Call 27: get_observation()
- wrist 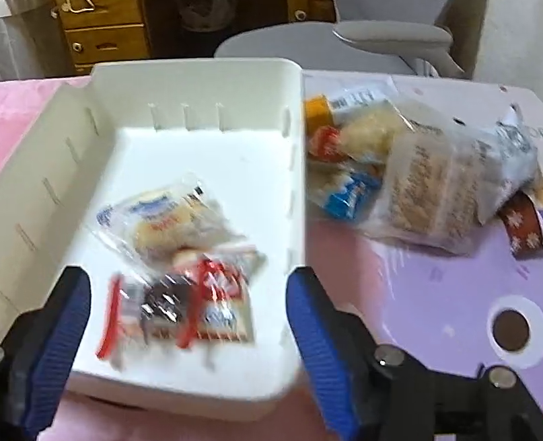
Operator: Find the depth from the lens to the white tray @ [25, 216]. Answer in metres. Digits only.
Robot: 0.317
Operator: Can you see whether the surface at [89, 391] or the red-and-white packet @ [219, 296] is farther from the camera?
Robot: red-and-white packet @ [219, 296]
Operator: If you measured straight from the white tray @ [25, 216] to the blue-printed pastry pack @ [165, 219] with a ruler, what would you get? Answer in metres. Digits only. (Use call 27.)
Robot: 0.132
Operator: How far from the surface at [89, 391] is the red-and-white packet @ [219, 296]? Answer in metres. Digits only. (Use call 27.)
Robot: 0.117
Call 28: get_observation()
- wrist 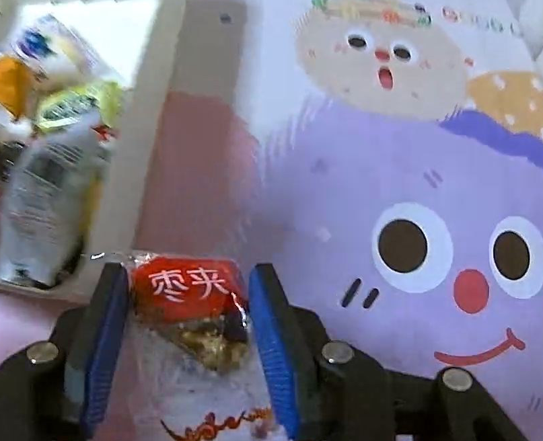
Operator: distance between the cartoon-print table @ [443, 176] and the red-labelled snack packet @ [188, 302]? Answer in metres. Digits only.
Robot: 0.256
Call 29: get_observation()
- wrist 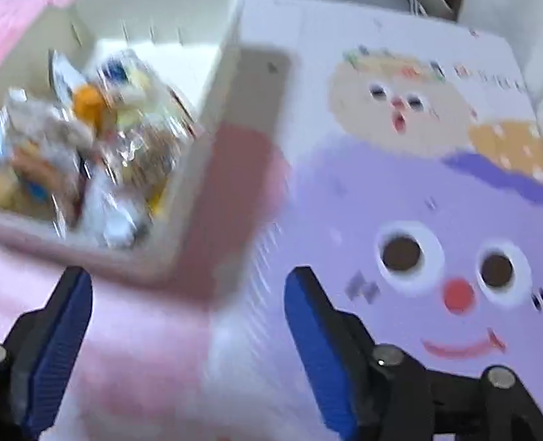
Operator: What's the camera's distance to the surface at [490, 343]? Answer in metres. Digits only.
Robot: 0.314
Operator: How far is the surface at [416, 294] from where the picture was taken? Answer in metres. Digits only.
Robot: 0.335
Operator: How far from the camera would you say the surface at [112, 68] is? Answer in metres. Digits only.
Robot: 0.397
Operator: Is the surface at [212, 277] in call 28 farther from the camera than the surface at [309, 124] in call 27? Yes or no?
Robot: no
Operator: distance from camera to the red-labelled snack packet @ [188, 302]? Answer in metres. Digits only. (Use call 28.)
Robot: 0.120
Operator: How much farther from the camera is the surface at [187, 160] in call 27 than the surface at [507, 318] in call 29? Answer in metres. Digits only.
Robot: 0.092
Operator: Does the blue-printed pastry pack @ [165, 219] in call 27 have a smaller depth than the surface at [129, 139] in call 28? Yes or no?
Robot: no
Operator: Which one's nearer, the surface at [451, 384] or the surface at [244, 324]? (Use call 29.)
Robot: surface at [451, 384]
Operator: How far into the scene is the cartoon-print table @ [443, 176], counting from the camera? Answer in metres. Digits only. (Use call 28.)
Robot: 0.309
